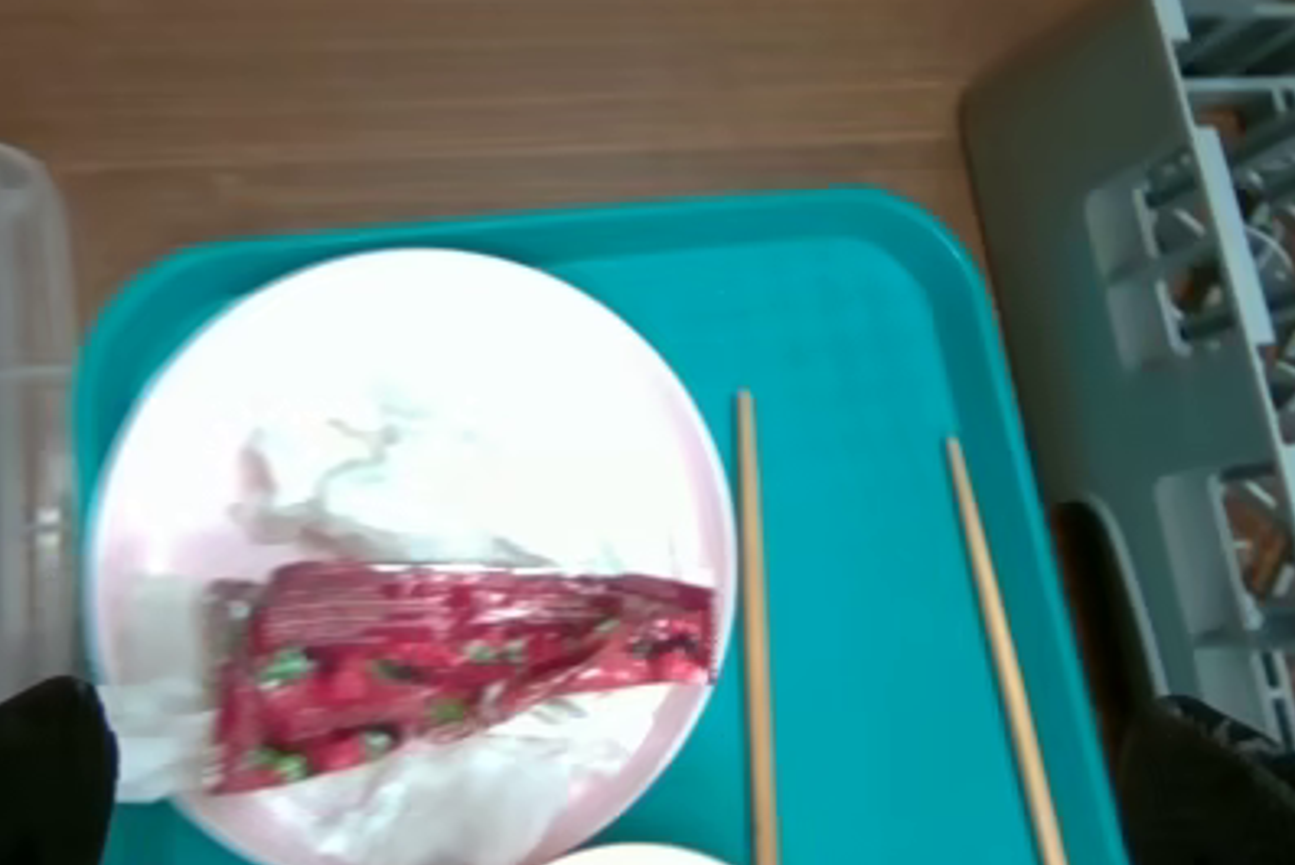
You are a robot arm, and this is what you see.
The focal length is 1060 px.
* **the red shiny snack wrapper physical width (centimeters):** 4.5
* **the red shiny snack wrapper longest visible dimension (centimeters):** 12.1
* **nearest pick (the pale pink round plate seen at (435,328), the red shiny snack wrapper):** red shiny snack wrapper
